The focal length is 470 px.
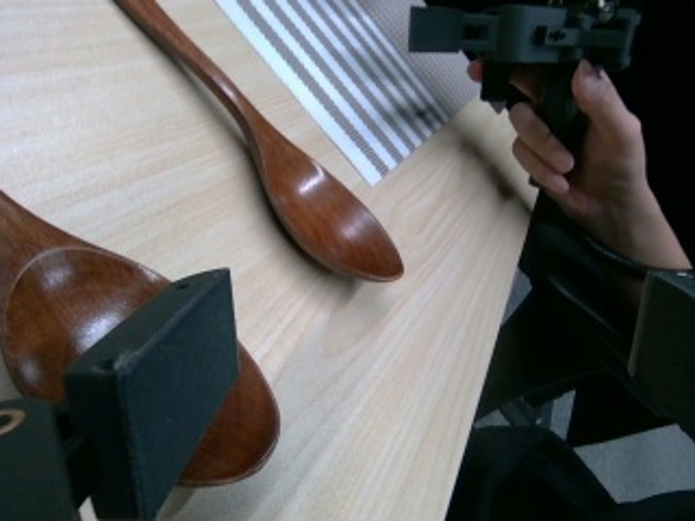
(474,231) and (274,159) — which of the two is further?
(474,231)

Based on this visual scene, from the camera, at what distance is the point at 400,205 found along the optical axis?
0.238 m

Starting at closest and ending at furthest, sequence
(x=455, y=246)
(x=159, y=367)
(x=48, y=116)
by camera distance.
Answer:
(x=159, y=367), (x=48, y=116), (x=455, y=246)

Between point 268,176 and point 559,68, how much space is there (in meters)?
0.208

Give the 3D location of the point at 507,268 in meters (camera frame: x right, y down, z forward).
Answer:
(0.099, 0.005, 0.285)

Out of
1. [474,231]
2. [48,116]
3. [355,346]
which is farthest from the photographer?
[474,231]

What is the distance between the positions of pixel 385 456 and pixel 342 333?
0.044 metres

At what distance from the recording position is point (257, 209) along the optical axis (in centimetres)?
17.2

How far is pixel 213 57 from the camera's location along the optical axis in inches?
7.79

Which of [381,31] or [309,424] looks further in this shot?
[381,31]

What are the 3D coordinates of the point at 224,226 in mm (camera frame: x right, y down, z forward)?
(-40, -11, 158)

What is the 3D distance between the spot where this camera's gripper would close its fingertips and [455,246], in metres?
0.149

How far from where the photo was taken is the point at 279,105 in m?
0.212

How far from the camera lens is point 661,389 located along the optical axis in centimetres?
7.8

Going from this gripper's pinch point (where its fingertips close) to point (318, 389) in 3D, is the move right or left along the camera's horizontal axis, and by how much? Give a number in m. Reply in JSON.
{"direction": "left", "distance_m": 0.030}

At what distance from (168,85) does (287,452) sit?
0.131 metres

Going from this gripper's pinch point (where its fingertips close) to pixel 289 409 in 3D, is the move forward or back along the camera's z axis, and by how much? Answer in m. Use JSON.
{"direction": "forward", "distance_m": 0.029}

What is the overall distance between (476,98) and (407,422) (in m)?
0.340

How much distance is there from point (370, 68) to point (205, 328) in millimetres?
253

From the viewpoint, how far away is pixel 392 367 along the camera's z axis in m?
0.176

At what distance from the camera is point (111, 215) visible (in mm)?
135

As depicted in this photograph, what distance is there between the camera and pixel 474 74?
31.3cm

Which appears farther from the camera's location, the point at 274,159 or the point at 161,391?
the point at 274,159

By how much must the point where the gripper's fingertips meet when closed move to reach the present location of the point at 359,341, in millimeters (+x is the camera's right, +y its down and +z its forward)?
(-16, 22, 60)

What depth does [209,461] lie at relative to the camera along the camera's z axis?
94 mm

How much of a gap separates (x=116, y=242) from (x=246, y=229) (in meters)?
0.043

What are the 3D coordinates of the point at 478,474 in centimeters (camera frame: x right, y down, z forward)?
(6.7, 10.9, 23.3)
